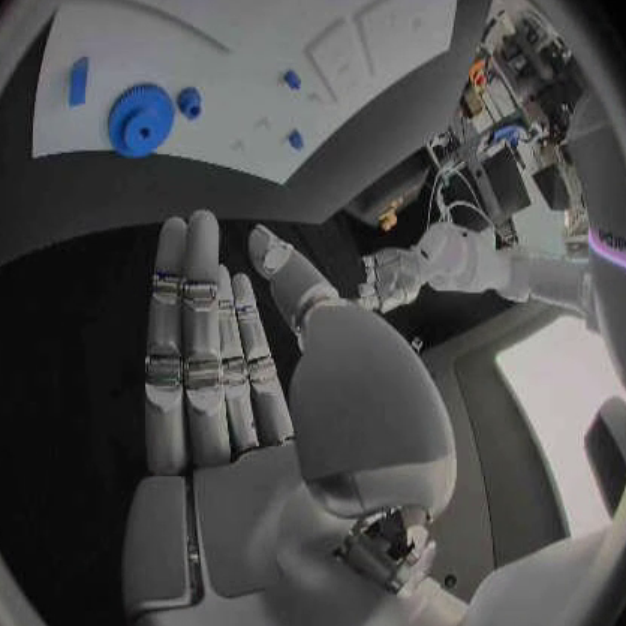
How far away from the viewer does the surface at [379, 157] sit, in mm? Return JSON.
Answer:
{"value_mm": 508}
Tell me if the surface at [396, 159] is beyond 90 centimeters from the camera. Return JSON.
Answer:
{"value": false}
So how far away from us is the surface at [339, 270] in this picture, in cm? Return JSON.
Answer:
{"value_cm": 181.3}
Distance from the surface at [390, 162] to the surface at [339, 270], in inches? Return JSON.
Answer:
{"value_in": 48.9}
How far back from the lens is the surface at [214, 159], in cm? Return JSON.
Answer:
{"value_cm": 21.1}
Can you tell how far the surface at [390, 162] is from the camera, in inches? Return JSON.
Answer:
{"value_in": 22.6}
